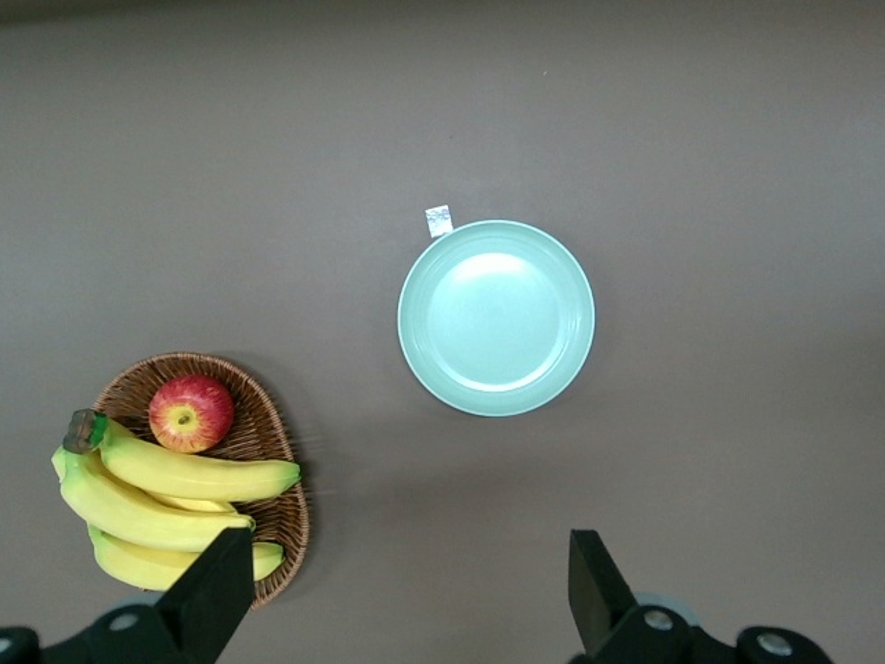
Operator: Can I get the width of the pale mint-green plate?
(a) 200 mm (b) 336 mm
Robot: a
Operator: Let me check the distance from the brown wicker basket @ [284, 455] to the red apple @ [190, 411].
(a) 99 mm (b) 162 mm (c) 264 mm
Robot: a
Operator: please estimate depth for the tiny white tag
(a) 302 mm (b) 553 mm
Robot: b
